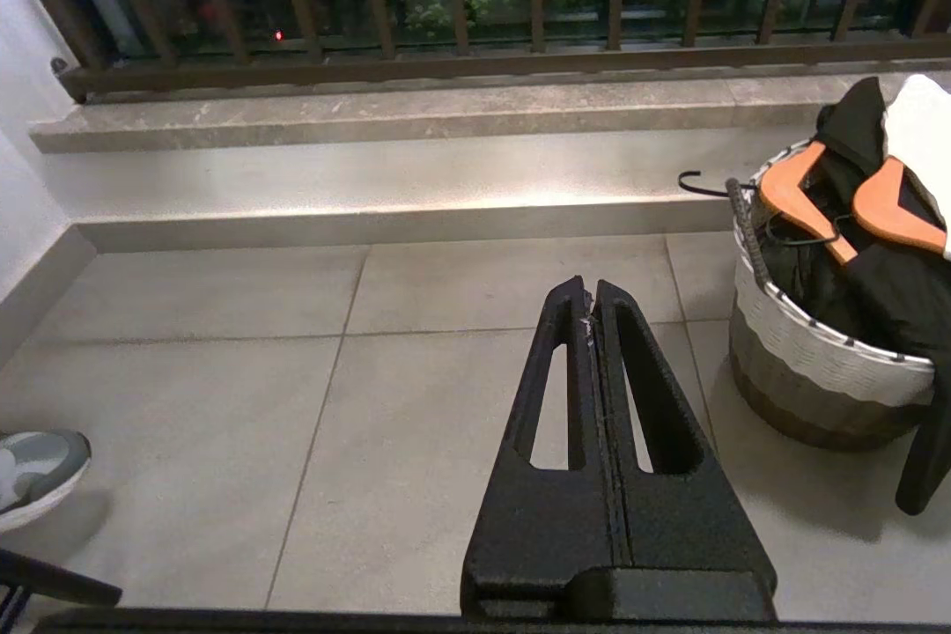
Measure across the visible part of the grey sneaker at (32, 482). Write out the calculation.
Actual span ≈ 9.9 cm
Edge pixels: (32, 432), (32, 520)
Apparent span = 520 - 432 = 88 px
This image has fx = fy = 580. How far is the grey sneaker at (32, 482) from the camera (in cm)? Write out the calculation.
Depth = focal length · actual span / apparent span = 580 · 9.9 / 88 = 65.2 cm
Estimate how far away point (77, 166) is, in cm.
103.0
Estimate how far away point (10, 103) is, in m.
0.948
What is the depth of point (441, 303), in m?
1.031
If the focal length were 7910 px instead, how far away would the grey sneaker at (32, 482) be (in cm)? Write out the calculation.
Depth = focal length · actual span / apparent span = 7910 · 9.9 / 88 = 889.9 cm
